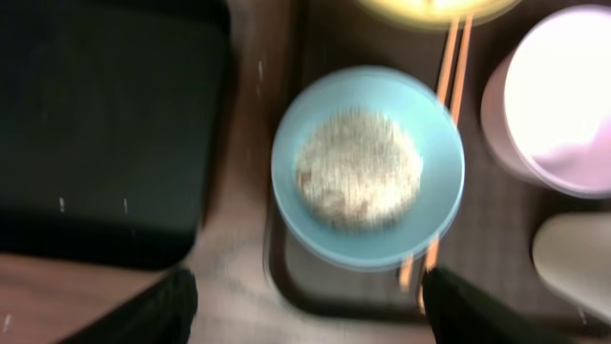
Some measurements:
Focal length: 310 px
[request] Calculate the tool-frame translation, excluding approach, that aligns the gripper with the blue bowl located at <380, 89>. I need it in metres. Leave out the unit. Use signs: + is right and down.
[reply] (0.055, -0.026)
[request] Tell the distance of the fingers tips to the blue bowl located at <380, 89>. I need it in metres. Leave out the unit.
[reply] 0.176
